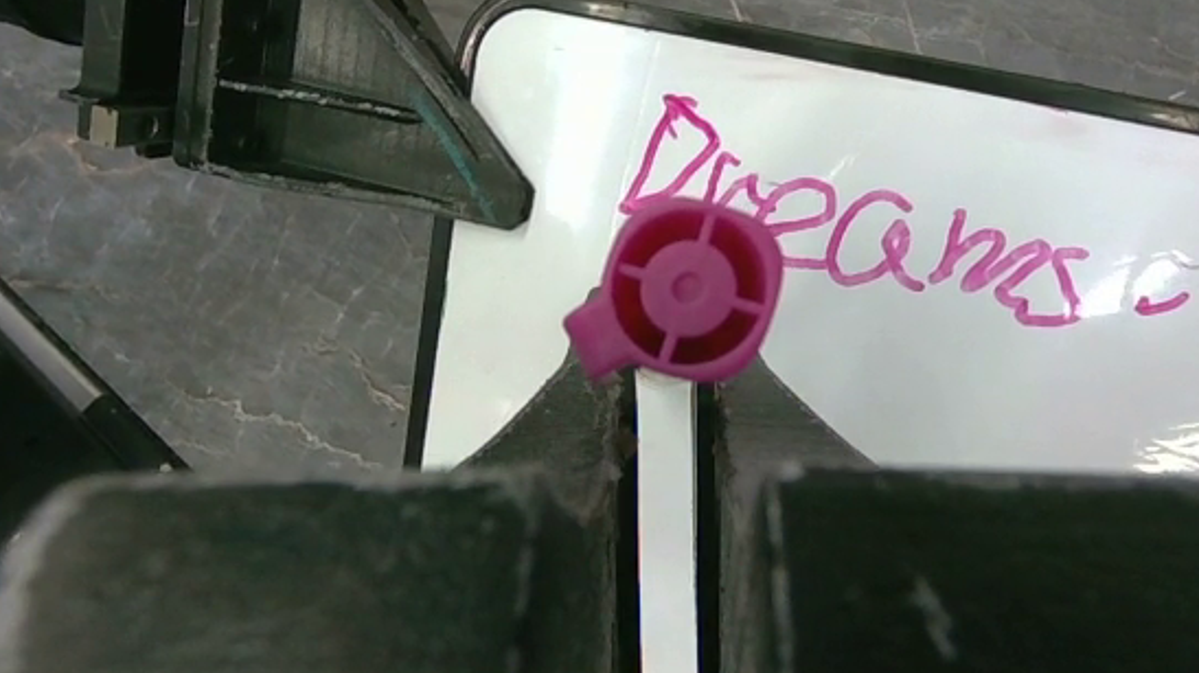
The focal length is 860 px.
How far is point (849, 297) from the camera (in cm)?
20.1
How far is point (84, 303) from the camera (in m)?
0.371
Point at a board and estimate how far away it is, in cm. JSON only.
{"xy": [1044, 275], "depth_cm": 18.8}
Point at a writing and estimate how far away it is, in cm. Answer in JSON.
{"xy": [858, 242], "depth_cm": 19.9}
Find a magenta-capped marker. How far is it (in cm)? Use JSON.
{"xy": [682, 308], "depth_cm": 8.0}
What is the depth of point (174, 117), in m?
0.207
